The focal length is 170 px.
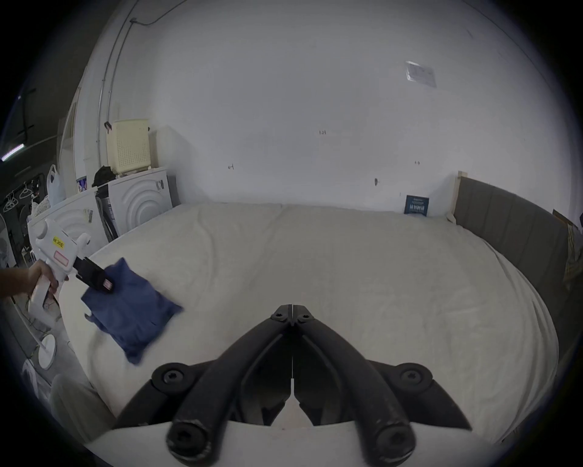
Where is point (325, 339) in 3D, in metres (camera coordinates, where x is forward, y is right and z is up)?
(0.072, 0.016, -0.051)

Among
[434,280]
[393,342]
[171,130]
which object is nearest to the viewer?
[393,342]

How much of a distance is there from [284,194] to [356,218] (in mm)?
512

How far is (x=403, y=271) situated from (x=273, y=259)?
39.9cm

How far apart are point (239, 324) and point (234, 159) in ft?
3.633

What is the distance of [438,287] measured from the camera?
349 mm

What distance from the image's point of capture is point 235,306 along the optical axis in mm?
351

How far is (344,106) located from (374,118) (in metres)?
0.195

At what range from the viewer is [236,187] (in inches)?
46.90

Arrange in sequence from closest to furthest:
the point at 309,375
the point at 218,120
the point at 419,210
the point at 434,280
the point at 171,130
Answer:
the point at 309,375, the point at 434,280, the point at 419,210, the point at 218,120, the point at 171,130

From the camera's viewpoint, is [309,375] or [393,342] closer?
[309,375]

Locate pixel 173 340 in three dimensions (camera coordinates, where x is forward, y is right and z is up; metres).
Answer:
(0.249, -0.237, -0.215)

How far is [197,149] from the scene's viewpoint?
1134mm

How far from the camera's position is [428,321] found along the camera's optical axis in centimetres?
26.9

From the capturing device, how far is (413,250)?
532mm

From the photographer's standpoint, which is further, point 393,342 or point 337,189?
point 337,189

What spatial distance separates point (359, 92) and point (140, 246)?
1.424 metres

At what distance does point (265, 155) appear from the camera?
105.4 centimetres

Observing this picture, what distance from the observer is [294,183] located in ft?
3.567

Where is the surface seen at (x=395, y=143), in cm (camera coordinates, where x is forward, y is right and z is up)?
(83.3, 63.2, 54.8)

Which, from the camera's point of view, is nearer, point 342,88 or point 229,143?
point 342,88

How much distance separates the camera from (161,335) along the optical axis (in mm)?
254

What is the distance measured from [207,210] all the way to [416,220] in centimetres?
125.2
